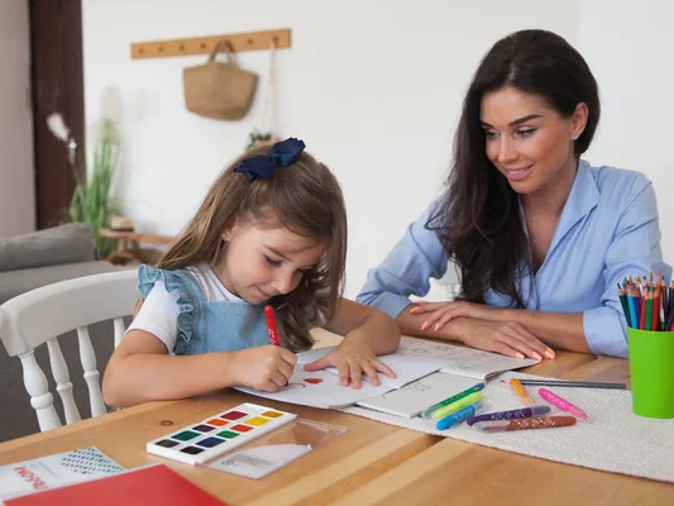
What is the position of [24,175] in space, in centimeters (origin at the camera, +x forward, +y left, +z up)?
(644, 247, 61)

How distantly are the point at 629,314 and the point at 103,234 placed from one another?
4753mm

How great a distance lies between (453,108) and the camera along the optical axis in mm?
3829

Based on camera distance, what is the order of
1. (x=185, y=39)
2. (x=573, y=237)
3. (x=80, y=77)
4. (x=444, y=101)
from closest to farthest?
(x=573, y=237) → (x=444, y=101) → (x=185, y=39) → (x=80, y=77)

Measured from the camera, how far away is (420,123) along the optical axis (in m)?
3.97

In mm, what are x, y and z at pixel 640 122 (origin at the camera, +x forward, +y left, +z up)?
(2837, -1071, 462)

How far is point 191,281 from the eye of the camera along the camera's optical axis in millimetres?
1361

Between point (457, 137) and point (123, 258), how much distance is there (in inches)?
152

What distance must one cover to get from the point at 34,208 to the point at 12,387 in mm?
4645

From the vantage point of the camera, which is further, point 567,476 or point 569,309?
point 569,309

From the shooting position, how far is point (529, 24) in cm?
358

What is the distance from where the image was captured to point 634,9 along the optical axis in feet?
9.22

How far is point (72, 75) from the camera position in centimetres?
615

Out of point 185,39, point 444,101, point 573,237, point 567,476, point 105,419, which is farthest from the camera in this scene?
point 185,39

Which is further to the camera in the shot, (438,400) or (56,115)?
(56,115)

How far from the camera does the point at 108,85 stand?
560cm

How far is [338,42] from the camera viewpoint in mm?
4274

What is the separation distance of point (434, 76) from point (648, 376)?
3036 millimetres

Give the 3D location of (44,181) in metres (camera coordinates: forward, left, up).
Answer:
(6.51, 2.33, 0.57)

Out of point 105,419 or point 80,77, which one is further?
point 80,77

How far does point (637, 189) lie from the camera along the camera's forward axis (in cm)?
167

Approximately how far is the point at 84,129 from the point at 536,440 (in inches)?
225

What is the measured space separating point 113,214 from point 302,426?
481 centimetres
